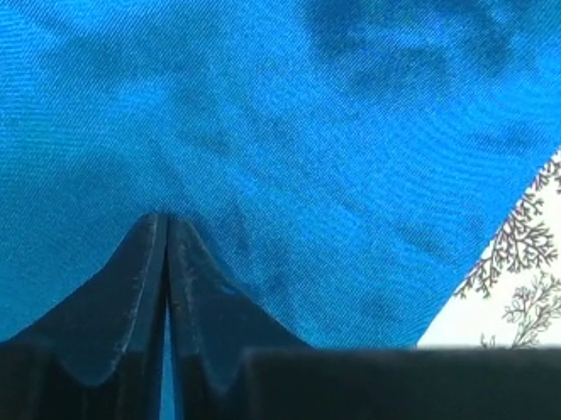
Calculate the distance from the point at column 463, row 232 to the point at column 463, row 46.
A. 5 centimeters
B. 1 centimeter
C. 2 centimeters
A
Calculate the distance from the point at column 163, row 65 to the point at column 26, row 226.
A. 13 centimeters
B. 5 centimeters
C. 3 centimeters
D. 8 centimeters
B
Calculate the distance from the point at column 433, row 77 to the point at column 194, row 297.
A. 15 centimeters
B. 9 centimeters
C. 27 centimeters
D. 47 centimeters
B
What distance separates the point at column 102, row 9 from the camera?
A. 13 centimeters
B. 8 centimeters
A
Which one is deeper in the image, the point at column 26, row 226 or the point at column 463, row 232?
A. the point at column 463, row 232
B. the point at column 26, row 226
A
How far away does the point at column 463, row 46 sit from the point where this was shot?
A. 11 centimeters
B. 5 centimeters
C. 16 centimeters
D. 7 centimeters
C
The point at column 433, row 77 and the point at column 194, row 297: which is further from the camera?
A. the point at column 194, row 297
B. the point at column 433, row 77
B
